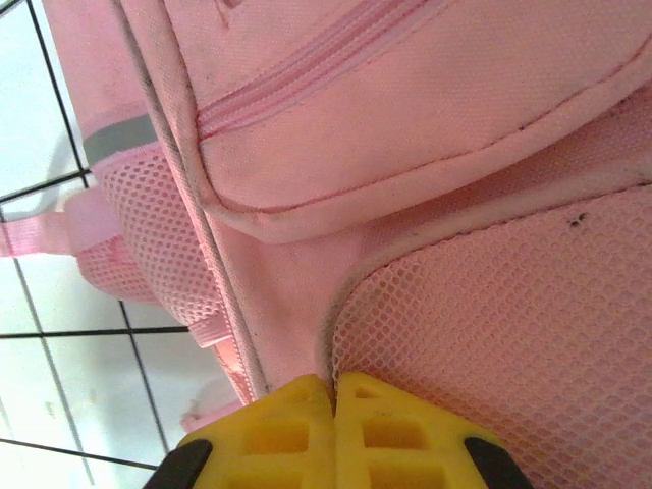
**Depth-wise, point (394, 156) or the pink strap near (41, 236): which comes first?**
Should be point (394, 156).

**How far is point (181, 392) beyond point (647, 279) as seen from the camera?**
by 7.0 in

**So how far away from us is point (79, 391) in this picture?**
Close to 11.5 in.

**Assess if point (184, 328) is at a larger distance from the camera than point (314, 172). True or false?**
True.

**How far would I have to move to get from the pink strap near (41, 236) to point (394, 156) in a straight line?**
Approximately 10.6 in.

**I want to know how far point (243, 337) is from the camera.**
4.4 in or so.

